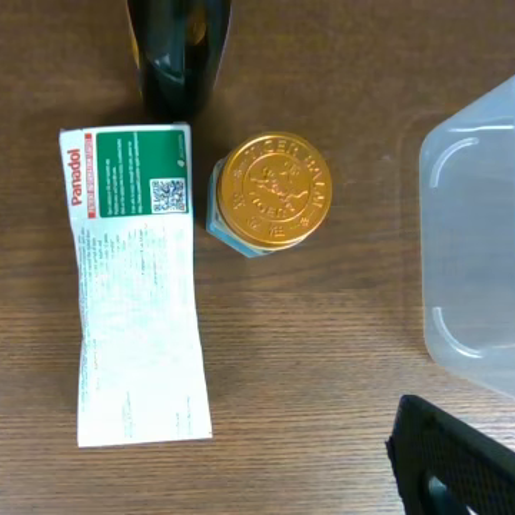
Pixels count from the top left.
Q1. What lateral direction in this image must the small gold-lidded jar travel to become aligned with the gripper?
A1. Left

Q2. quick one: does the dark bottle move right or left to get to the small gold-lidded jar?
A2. Right

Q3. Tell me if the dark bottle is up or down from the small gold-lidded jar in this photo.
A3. Up

